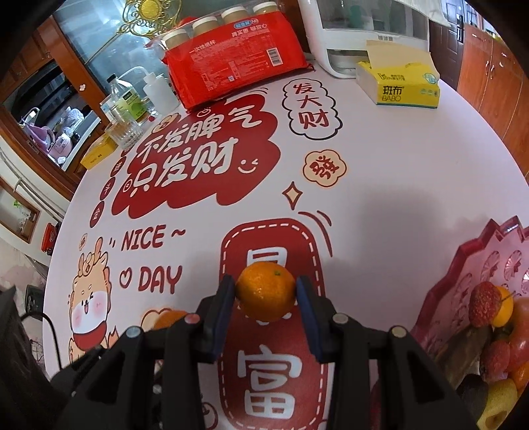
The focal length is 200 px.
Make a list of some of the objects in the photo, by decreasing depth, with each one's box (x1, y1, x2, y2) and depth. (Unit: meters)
- clear glass cup: [105, 106, 143, 150]; 0.391 m
- clear plastic bottle: [107, 74, 149, 123]; 0.367 m
- white squeeze bottle: [143, 72, 180, 117]; 0.366 m

